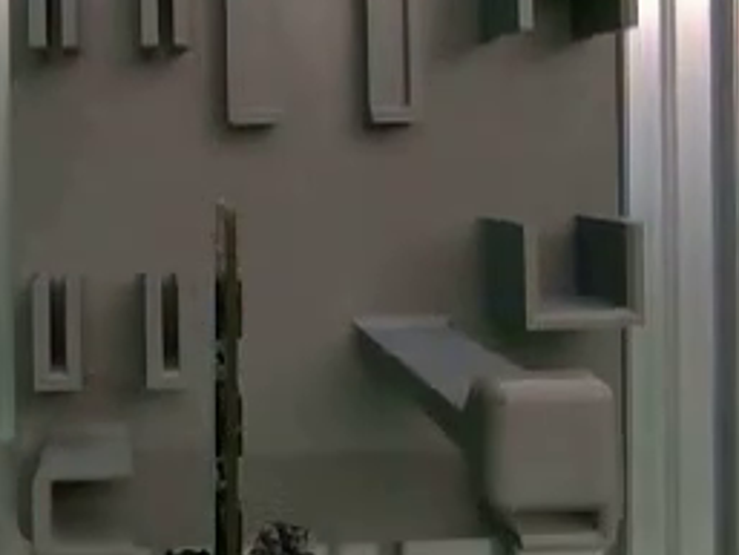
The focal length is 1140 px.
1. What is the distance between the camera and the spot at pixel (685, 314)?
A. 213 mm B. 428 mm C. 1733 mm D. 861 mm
B.
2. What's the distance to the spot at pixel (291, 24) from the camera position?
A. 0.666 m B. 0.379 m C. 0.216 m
B.
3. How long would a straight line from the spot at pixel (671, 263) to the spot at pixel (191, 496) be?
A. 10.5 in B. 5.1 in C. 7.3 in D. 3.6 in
C.
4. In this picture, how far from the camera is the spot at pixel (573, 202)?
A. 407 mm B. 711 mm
A.
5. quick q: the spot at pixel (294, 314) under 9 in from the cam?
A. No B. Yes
A.
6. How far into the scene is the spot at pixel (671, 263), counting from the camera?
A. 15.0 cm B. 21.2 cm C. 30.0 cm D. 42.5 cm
D.
